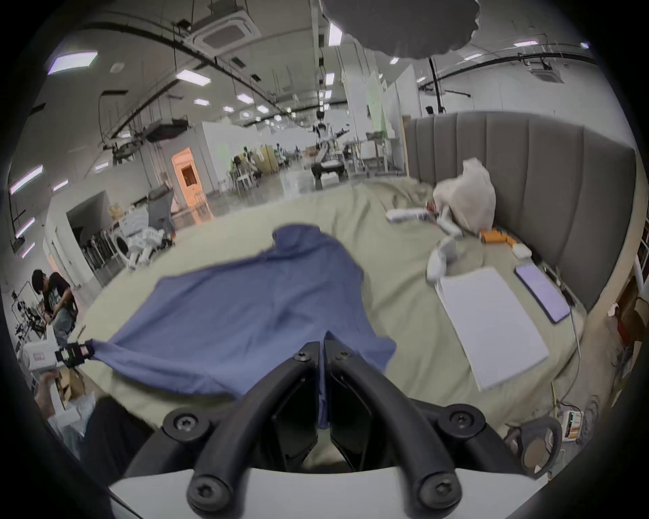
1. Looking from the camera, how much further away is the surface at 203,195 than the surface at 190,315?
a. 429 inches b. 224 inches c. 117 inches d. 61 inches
b.
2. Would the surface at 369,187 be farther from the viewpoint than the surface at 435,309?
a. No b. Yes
b.
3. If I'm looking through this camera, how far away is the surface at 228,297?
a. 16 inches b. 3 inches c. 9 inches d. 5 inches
a.
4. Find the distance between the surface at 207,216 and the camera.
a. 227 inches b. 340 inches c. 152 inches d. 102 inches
c.
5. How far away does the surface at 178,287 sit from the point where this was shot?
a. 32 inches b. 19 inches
b.
